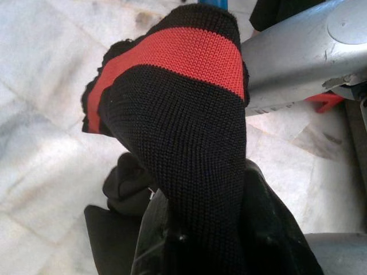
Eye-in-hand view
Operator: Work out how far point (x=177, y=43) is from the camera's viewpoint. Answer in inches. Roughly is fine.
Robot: 3 inches.
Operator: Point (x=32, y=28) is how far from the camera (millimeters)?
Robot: 815 millimeters.
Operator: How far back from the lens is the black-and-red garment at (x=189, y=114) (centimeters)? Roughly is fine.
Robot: 6 centimeters.
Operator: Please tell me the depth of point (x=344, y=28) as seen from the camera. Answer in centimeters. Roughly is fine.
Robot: 17 centimeters.
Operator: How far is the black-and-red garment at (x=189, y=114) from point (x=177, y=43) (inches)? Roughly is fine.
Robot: 1 inch.
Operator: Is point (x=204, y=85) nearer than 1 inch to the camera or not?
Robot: Nope.
